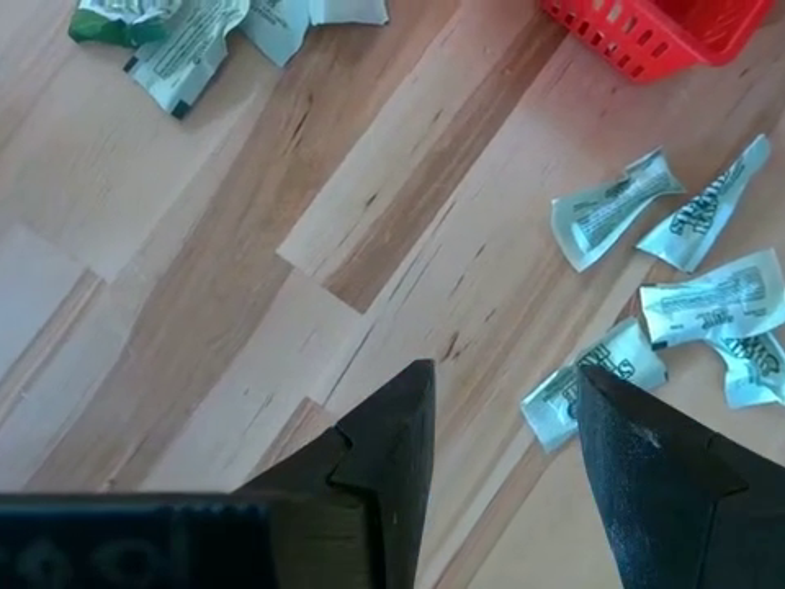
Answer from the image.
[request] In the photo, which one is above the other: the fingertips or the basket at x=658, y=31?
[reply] the basket at x=658, y=31
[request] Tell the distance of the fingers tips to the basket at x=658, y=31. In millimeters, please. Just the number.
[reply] 140
